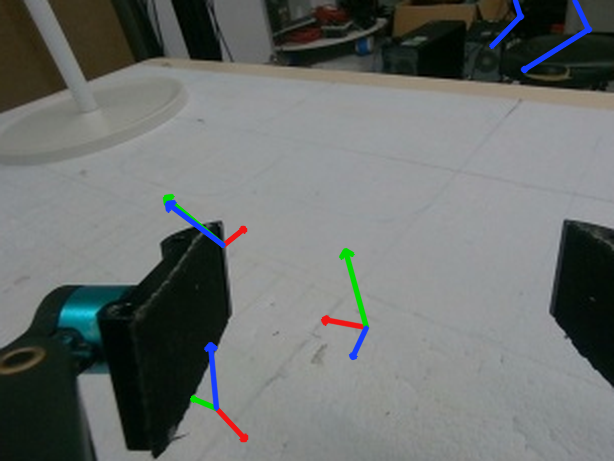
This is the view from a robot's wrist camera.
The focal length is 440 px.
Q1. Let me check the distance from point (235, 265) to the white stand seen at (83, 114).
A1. 14.2 in

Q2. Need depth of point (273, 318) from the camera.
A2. 8.2 in

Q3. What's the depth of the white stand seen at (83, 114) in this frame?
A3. 19.8 in

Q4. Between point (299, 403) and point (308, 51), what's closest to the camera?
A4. point (299, 403)

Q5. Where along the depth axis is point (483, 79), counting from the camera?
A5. 63.2 in

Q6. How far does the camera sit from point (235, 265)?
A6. 9.8 in

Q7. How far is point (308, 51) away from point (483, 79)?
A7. 53.5 in

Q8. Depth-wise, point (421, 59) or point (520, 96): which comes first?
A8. point (520, 96)

